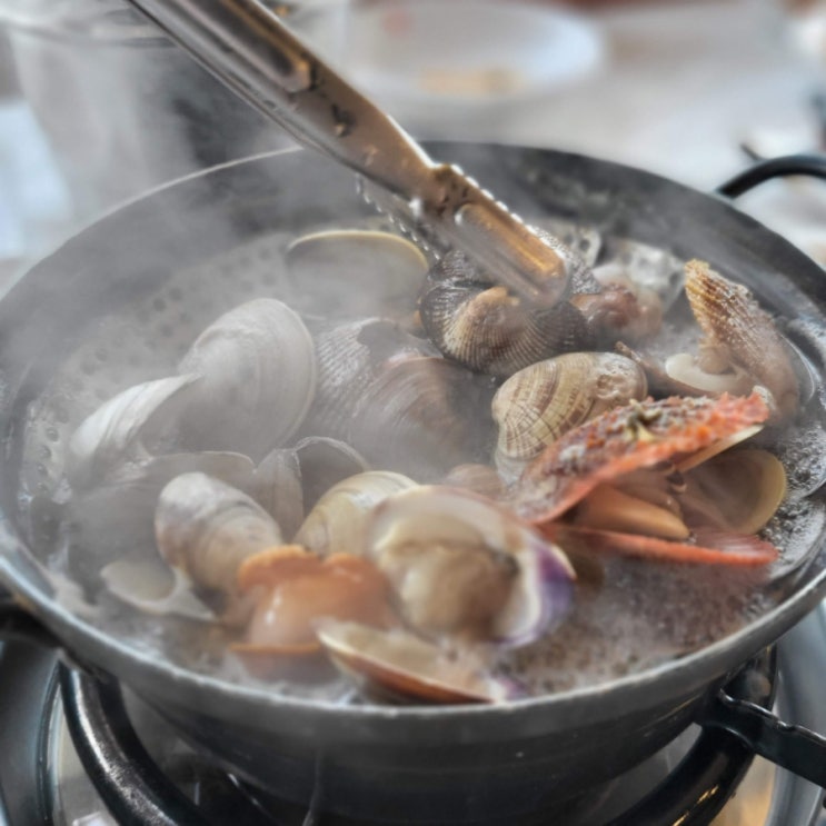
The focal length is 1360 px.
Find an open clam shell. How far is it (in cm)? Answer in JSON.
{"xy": [468, 567], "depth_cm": 36.2}
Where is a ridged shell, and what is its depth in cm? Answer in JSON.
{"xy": [493, 321], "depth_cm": 44.1}
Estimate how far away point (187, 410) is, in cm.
42.3
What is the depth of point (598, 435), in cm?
38.6
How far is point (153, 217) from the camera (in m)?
0.51
